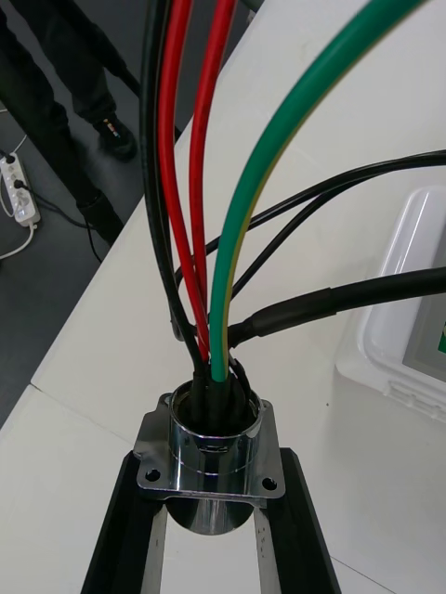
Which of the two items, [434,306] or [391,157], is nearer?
[434,306]

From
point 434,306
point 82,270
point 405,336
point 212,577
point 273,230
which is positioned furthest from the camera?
point 82,270

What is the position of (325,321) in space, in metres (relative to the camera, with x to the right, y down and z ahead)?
(0.099, 0.024, 0.340)

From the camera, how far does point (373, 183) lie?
390 millimetres

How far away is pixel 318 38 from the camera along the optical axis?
0.47m

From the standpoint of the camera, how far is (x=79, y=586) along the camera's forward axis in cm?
29.1

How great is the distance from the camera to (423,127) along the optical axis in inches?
15.94

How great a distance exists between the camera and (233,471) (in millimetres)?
98

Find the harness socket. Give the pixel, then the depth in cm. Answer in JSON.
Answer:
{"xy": [212, 445], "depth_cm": 9.6}

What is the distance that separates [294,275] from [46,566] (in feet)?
1.10

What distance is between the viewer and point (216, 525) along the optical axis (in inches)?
4.24

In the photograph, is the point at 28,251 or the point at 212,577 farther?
the point at 28,251

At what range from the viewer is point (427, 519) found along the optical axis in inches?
11.01

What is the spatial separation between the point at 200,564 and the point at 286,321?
281 millimetres

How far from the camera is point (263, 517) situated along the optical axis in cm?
9.2

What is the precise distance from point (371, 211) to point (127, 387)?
304 millimetres

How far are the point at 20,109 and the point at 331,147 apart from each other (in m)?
0.37

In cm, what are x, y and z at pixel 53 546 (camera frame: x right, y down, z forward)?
(-14.0, 21.2, 30.3)
